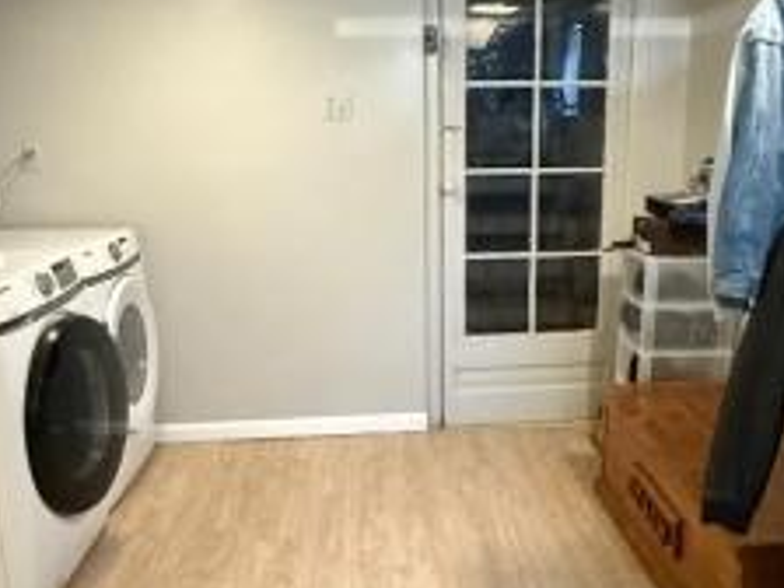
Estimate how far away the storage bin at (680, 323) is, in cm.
310.9
